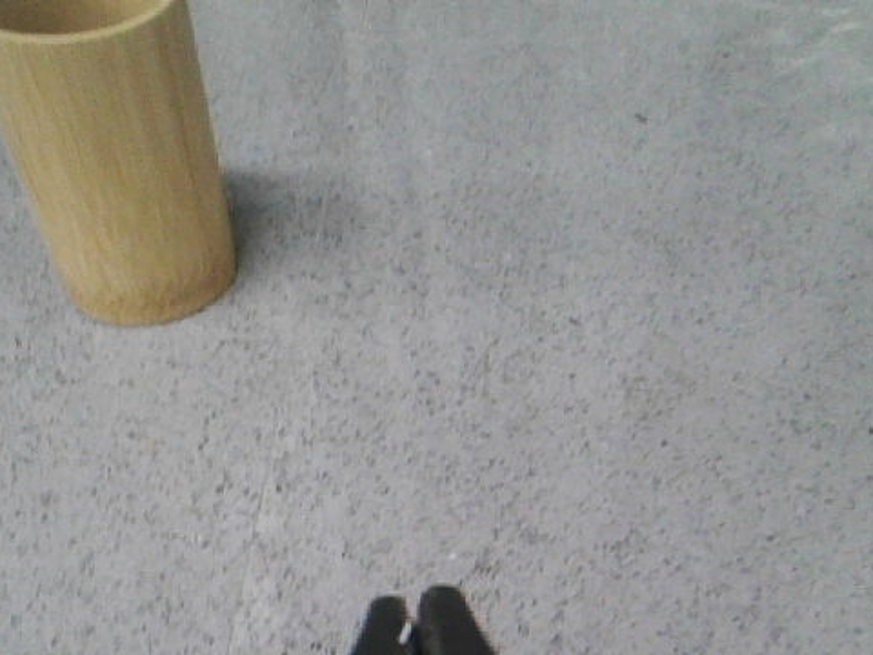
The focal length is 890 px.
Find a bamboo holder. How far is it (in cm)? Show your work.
Position in the image: (102, 155)
Opposite edges: (17, 170), (212, 130)
Span in the image = sqrt((212 - 17)^2 + (170 - 130)^2) = 199 px
Physical span ≈ 7.4 cm
Distance from the camera = focal length * physical span / span in the image = 890 * 7.4 / 199 = 33.1 cm
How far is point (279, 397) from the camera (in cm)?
36.2
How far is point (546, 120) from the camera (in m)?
0.503
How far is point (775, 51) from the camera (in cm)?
55.1
